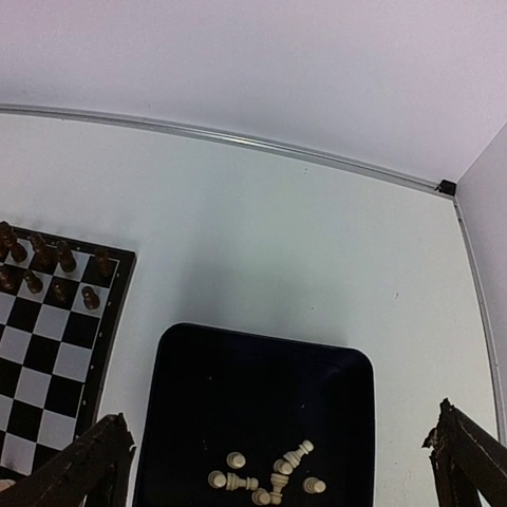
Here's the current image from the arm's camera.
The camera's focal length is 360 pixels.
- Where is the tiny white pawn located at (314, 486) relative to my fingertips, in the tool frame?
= right 1.2 in / down 8.2 in / forward 3.5 in
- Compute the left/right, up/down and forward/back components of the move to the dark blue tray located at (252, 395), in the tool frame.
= left 1.0 in / down 6.8 in / forward 6.6 in
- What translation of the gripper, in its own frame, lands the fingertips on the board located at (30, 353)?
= left 9.0 in / down 4.4 in / forward 5.6 in
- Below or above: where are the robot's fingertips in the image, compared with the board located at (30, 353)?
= below
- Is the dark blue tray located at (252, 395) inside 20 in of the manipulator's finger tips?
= yep
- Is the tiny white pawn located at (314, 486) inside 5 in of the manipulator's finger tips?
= nope
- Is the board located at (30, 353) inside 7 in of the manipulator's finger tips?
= nope
